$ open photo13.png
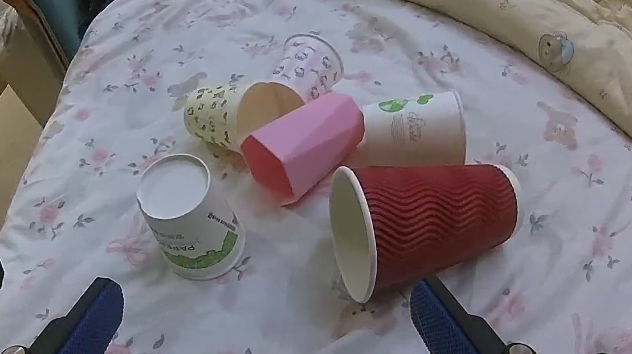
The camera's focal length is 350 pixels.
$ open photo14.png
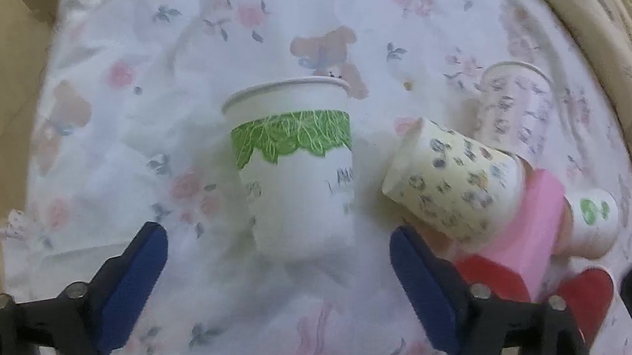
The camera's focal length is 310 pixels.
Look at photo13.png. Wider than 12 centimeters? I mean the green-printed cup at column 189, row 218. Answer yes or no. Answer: no
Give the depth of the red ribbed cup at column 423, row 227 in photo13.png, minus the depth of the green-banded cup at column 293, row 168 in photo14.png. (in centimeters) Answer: 5.0
